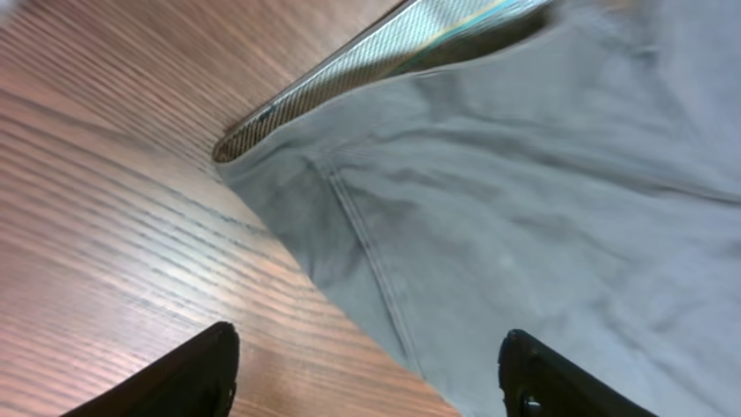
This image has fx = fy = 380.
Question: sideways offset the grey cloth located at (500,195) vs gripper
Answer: 0.077m to the right

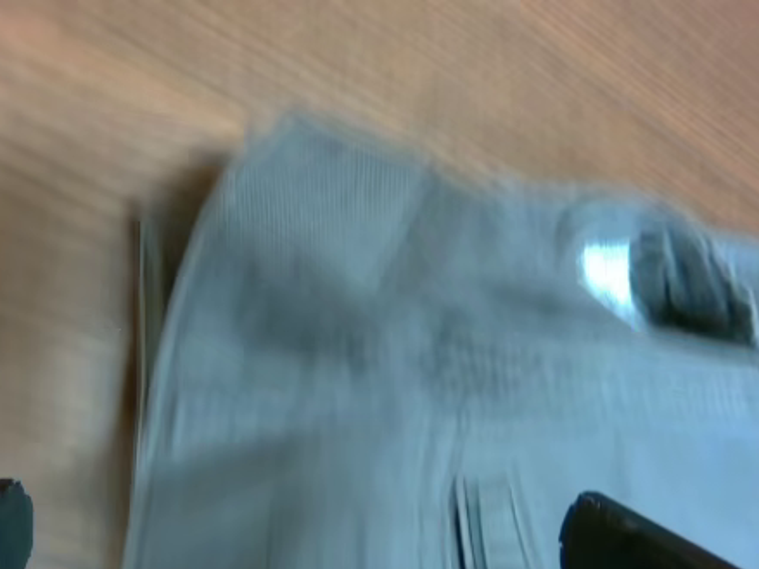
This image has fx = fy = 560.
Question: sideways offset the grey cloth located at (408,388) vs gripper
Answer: 0.035m to the right

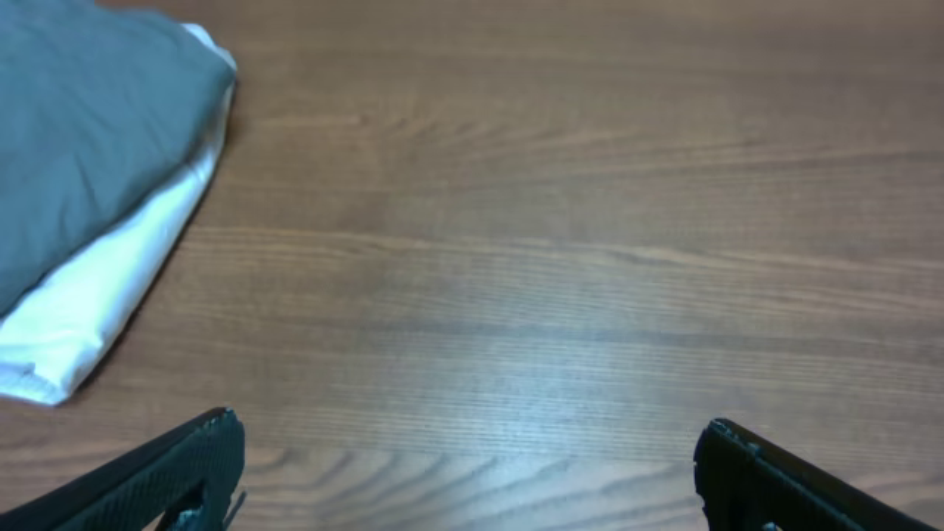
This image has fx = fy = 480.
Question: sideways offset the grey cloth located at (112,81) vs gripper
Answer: 0.248m to the left

